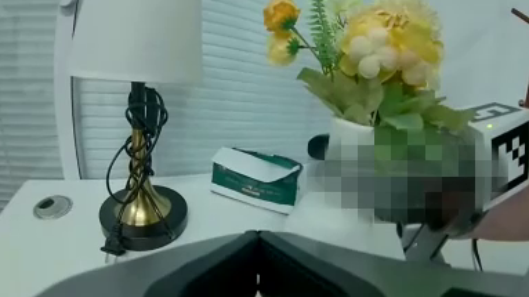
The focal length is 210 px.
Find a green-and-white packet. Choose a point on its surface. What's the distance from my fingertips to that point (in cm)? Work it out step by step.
Where the fingertips would meet: pixel (268, 223), depth ≈ 11.0 cm
Green-and-white packet: pixel (257, 177), depth ≈ 33.6 cm
Forward = object depth − fingertip depth = 33.6 − 11.0 = 22.6 cm
Right of the fingertips ≈ -0.3 cm
Down from the fingertips ≈ 2.9 cm
Total distance = √(forward² + right² + down²) = √(22.6² + (-0.3)² + 2.9²) = 22.8 cm
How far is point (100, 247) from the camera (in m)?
0.206
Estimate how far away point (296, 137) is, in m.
0.558
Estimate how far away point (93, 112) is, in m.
0.327
